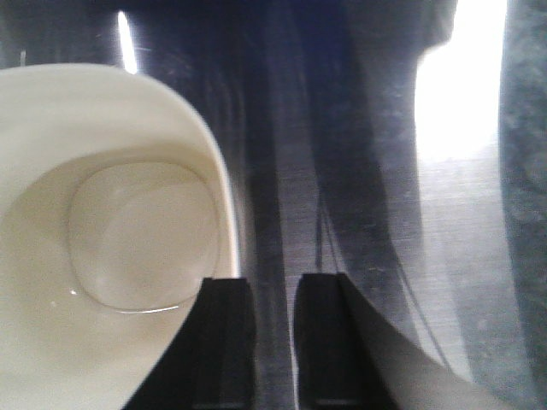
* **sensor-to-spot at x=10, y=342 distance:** 21.6 centimeters
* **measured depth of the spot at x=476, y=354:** 26.2 centimeters
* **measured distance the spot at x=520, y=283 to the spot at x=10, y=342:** 29.2 centimeters
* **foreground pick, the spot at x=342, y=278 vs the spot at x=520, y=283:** The spot at x=342, y=278
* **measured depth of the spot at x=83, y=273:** 26.3 centimeters
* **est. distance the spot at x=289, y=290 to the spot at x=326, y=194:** 6.5 centimeters
